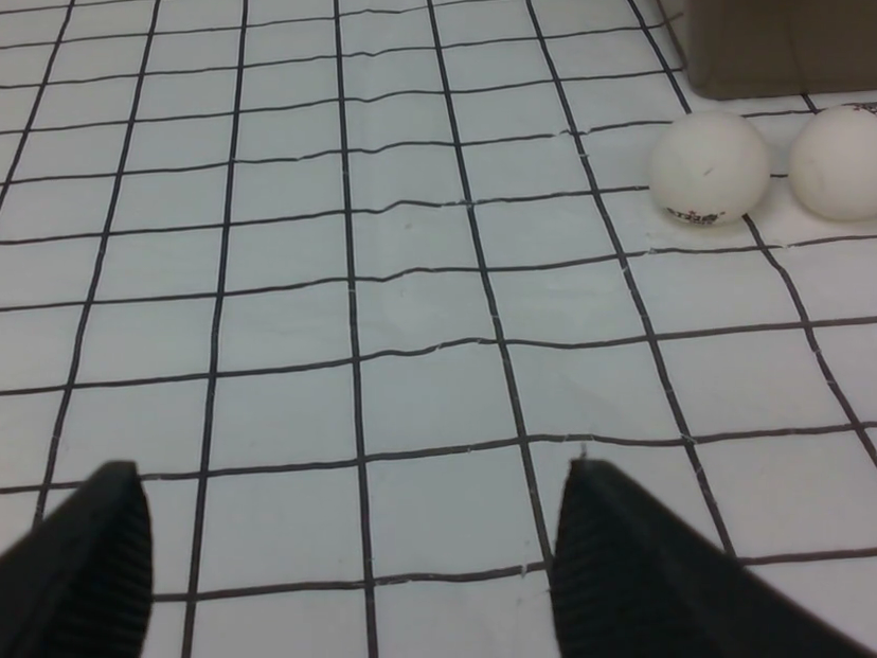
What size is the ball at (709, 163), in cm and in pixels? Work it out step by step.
Real size ≈ 3.9 cm
Edge pixels: (709, 111), (709, 225)
Size in pixels = 225 - 111 = 114 px
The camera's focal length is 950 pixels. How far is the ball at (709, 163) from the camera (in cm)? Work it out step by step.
Depth = focal length · real size / size in pixels = 950 · 3.9 / 114 = 32.5 cm
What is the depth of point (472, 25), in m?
0.468
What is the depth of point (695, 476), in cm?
26.9
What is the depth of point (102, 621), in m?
0.096
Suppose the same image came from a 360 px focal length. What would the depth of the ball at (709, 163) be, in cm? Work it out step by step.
Depth = focal length · real size / size in pixels = 360 · 3.9 / 114 = 12.3 cm
